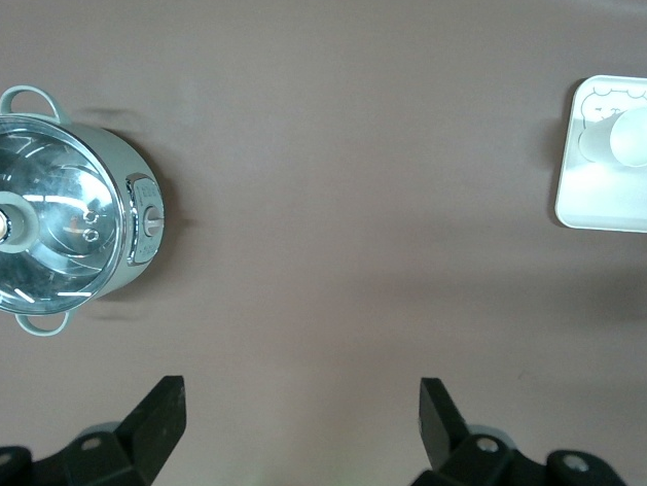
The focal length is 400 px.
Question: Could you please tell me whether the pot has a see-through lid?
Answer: Yes, it does.

Question: Give me the range from the camera to the tray at 603,208. Use inches. Just the number.
Answer: 23.8

Question: How far is the spot at pixel 430,171 from where the picture was taken (inches)? Just the number.
Answer: 23.7

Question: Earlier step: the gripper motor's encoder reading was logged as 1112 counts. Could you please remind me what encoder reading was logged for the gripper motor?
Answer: The logged encoder reading was 1112 counts.

Question: Tell me the distance from the camera to the spot at pixel 154,138. Use inches. Just the number.
Answer: 23.6

Question: Give me the depth of the spot at pixel 500,85. Use inches. Just the number.
Answer: 22.9

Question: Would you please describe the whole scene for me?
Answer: A pale green electric pot with a clear lid sits at the left on a plain greyish surface, and a white tray holding a white cup-like object is at the upper right. Two black gripper fingers reach in from the bottom edge.

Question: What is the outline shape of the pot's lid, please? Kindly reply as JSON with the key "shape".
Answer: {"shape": "round"}

